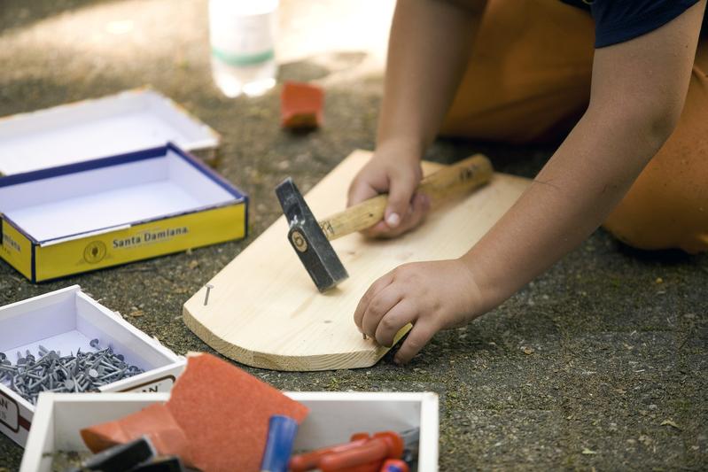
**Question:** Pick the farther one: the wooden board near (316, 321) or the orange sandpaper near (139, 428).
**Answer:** wooden board

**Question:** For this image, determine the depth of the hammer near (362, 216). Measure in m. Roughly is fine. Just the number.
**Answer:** 1.26

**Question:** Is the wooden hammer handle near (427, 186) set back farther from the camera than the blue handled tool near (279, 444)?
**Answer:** yes

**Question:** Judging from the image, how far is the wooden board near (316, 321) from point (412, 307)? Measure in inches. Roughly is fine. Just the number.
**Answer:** 4

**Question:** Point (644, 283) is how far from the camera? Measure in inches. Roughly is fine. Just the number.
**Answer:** 51

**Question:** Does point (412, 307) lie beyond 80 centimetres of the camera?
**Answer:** yes

